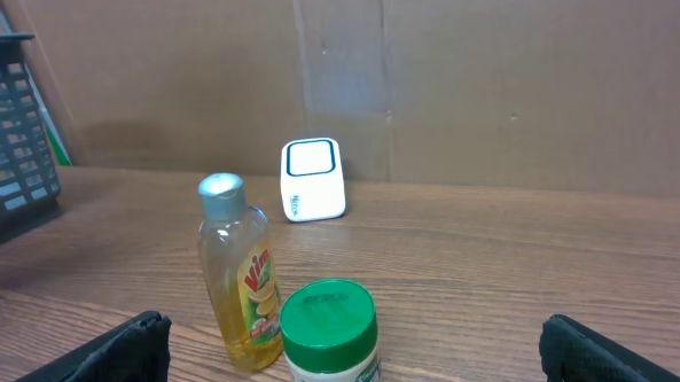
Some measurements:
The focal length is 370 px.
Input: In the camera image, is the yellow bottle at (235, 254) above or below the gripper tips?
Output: Above.
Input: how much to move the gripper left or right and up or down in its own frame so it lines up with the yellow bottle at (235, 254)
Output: Left 94 millimetres, down 79 millimetres.
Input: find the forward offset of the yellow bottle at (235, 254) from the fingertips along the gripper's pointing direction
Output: 154 millimetres.
